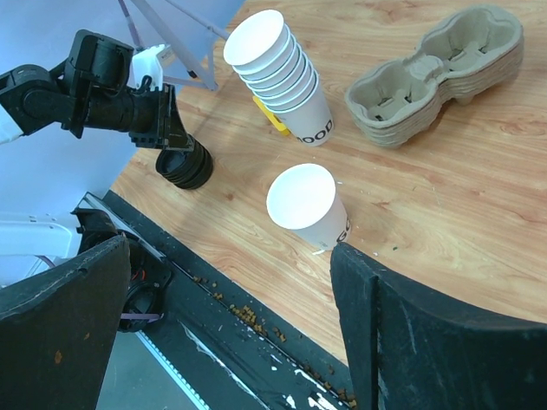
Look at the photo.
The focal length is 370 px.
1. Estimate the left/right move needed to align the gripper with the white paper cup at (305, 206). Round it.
Just about 8 centimetres right.
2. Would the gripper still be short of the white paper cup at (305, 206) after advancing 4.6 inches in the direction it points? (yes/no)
yes
